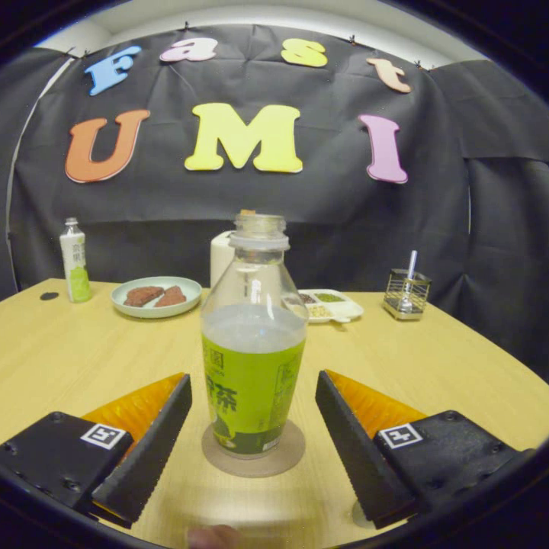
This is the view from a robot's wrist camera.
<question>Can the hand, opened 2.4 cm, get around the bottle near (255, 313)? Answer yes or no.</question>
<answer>No.</answer>
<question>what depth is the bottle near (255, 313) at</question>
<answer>4.8 in or so.</answer>
